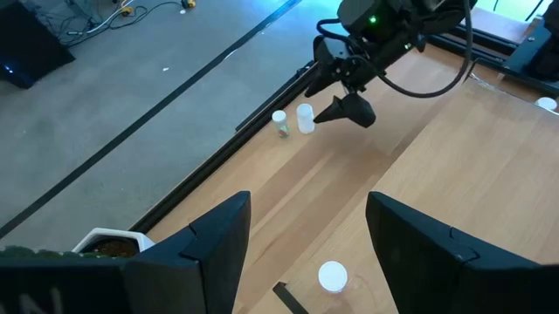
fingertip-to-small bottle near (306,114) distance: 45 centimeters
sideways alignment to the white cap near (333,273): right 4 centimeters
fingertips to the white cap near (333,273) along approach axis: 11 centimeters
